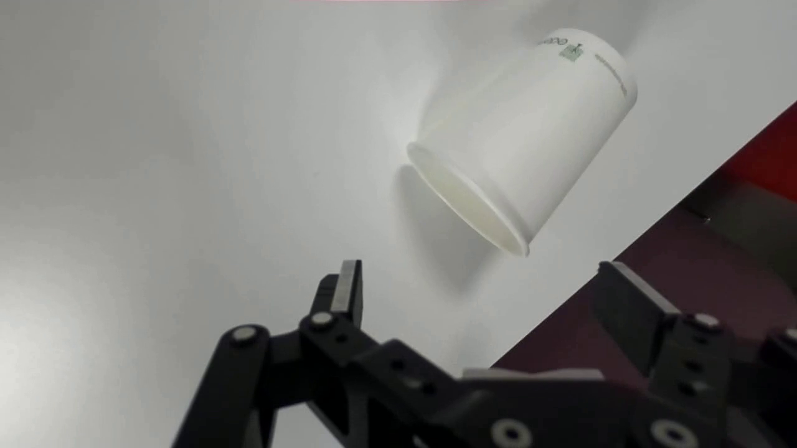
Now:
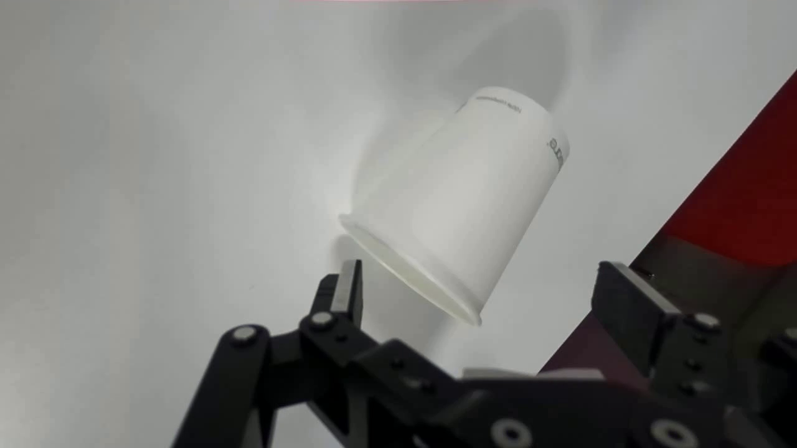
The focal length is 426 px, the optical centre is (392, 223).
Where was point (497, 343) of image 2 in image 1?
[540, 280]
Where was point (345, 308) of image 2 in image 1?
on the gripper
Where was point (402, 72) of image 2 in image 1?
out of view
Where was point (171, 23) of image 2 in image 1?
out of view
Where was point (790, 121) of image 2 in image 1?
out of view
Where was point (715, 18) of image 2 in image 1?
out of view
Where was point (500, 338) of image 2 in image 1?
[544, 275]
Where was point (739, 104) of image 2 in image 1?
out of view
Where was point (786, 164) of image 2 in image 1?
out of view
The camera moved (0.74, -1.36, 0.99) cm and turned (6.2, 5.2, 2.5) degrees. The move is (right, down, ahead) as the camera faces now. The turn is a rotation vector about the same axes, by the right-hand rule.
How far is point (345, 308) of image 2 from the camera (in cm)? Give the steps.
Match in image 1: it moves with the camera, so can't triangulate
Depth ≈ 12.0 cm
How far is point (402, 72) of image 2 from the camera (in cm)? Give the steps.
Match in image 1: out of view, so can't triangulate
Depth ≈ 20.3 cm
